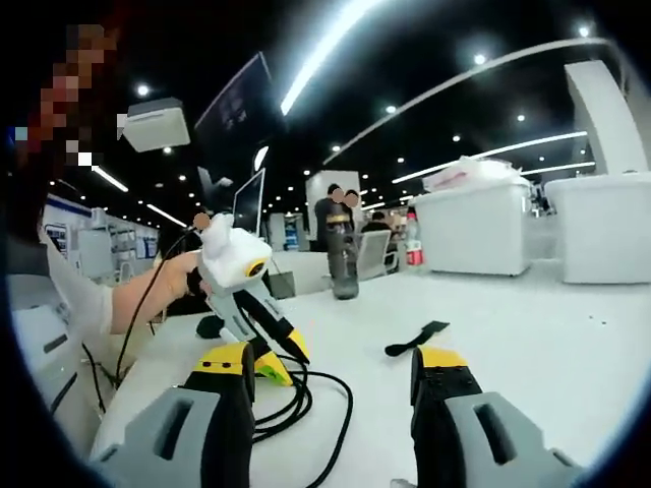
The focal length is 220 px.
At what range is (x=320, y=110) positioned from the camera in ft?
10.078

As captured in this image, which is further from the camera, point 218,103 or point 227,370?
point 218,103

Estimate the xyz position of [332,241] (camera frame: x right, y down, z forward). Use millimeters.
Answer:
(-12, -8, 563)

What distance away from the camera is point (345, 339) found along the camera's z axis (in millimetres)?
326

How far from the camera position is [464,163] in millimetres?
516

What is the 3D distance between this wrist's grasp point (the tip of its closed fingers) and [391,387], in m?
0.121

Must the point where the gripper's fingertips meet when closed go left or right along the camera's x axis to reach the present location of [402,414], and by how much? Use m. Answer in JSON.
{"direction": "right", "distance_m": 0.048}

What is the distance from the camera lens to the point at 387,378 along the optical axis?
204mm

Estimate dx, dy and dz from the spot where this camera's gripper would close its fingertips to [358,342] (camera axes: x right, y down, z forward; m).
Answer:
(0.022, 0.096, 0.180)

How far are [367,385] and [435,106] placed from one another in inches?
156.54

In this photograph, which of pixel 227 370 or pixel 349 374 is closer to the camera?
pixel 227 370

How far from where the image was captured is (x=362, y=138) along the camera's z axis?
4.097 m

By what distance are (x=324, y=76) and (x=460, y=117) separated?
8.305 feet

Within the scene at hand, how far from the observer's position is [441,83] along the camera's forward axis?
204.1 cm

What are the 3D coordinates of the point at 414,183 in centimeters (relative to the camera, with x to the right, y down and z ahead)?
(202.5, -159.1, 521.3)

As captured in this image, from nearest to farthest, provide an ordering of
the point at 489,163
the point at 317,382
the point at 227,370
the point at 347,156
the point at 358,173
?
the point at 227,370
the point at 317,382
the point at 489,163
the point at 347,156
the point at 358,173

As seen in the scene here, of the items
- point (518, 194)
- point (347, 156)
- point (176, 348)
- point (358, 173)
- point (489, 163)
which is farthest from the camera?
point (358, 173)

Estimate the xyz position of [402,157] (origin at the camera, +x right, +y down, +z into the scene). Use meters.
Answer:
(1.624, -2.170, 4.868)

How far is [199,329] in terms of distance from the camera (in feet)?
1.116

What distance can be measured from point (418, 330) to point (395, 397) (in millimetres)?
163

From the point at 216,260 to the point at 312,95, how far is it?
3352 mm

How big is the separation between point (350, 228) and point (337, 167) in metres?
5.238

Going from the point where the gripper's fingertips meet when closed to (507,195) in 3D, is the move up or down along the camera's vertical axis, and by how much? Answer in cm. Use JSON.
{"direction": "up", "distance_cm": 18.5}

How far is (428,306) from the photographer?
1.360 ft

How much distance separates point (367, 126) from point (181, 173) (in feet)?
13.738

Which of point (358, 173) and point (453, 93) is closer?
point (453, 93)

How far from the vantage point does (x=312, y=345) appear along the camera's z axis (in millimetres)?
312
